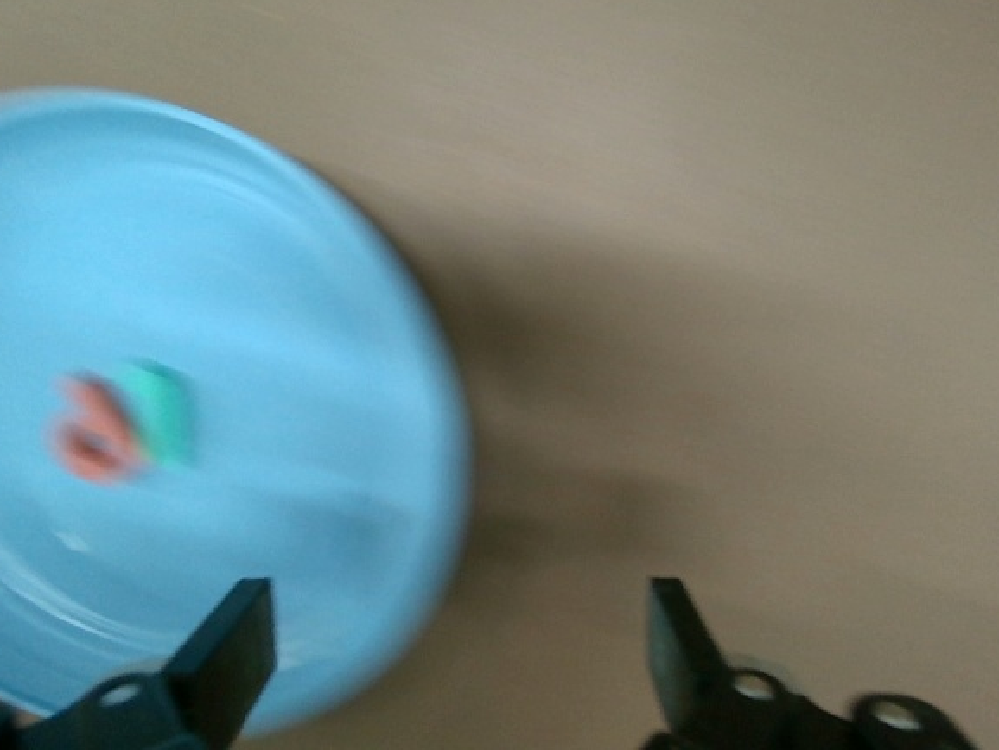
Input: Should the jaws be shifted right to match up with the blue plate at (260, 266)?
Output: no
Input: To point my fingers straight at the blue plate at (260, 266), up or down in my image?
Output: up
